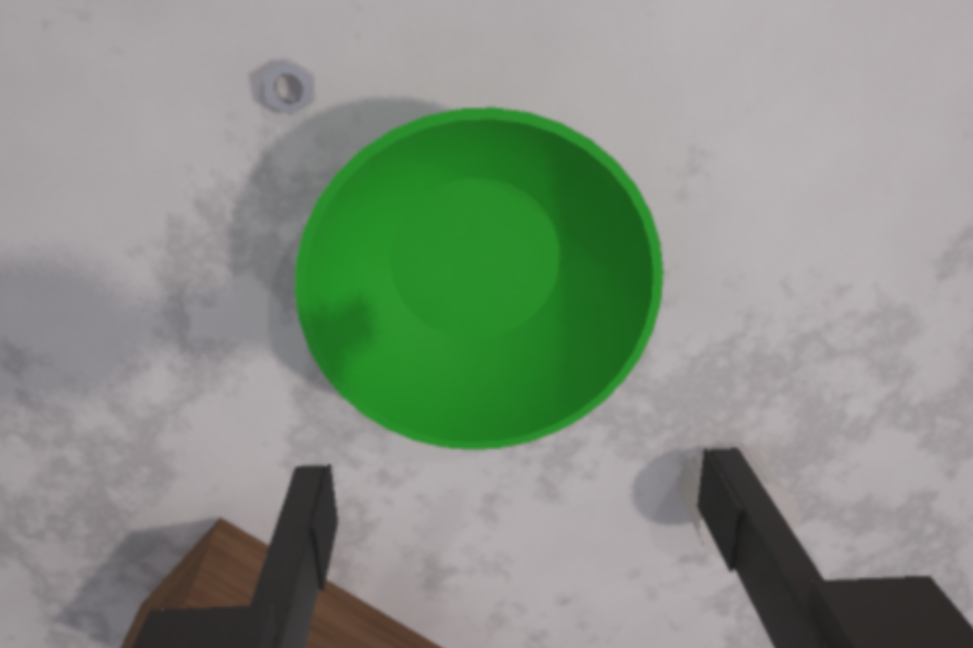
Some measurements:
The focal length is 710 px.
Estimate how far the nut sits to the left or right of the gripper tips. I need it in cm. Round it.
left by 6 cm
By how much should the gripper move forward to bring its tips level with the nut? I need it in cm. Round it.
approx. 10 cm
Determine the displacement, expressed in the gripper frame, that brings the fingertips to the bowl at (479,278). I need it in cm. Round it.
left by 0 cm, up by 0 cm and forward by 10 cm
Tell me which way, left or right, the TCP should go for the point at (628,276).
right
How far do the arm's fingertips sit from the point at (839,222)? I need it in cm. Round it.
approx. 16 cm
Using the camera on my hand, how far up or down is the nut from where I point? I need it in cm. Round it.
up by 6 cm
